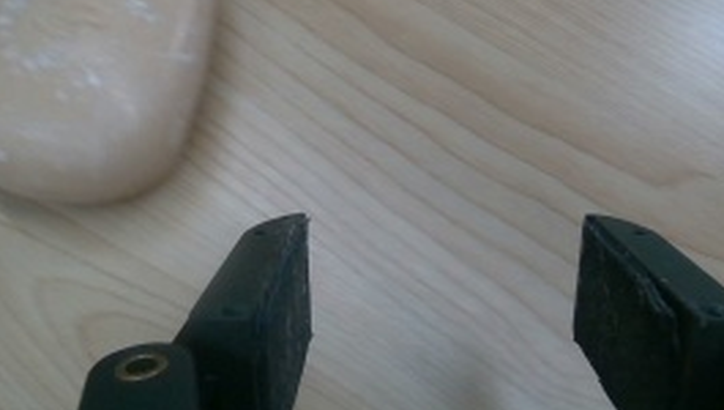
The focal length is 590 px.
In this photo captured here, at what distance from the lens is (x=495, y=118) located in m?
0.17

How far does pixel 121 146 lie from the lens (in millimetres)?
138

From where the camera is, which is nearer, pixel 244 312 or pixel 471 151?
pixel 244 312

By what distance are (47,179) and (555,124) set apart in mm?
130

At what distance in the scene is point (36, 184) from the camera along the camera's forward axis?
13.9cm

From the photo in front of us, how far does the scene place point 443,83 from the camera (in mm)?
172

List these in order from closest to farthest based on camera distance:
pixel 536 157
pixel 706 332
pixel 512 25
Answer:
pixel 706 332
pixel 536 157
pixel 512 25

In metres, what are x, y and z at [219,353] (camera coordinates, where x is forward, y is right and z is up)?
(0.071, -0.017, -0.018)

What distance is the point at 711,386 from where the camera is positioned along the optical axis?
0.07 metres

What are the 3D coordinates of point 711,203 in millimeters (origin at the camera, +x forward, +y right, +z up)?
(157, 96, 0)

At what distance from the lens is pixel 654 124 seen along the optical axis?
0.17 metres

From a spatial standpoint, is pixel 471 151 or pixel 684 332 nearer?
pixel 684 332

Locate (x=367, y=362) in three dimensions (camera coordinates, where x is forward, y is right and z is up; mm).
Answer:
(137, 1, -37)

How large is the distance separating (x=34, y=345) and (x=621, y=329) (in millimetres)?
126

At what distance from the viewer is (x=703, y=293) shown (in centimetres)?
7.3

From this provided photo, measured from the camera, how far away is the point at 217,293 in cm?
7.8

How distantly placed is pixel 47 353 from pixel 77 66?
6.6 centimetres

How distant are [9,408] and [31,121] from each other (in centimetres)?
6.3

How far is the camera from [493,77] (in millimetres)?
174

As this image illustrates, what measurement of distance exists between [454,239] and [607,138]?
0.06 metres

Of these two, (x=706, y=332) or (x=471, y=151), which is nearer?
(x=706, y=332)

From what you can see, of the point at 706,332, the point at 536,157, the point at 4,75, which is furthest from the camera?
the point at 536,157

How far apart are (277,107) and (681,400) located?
127 millimetres
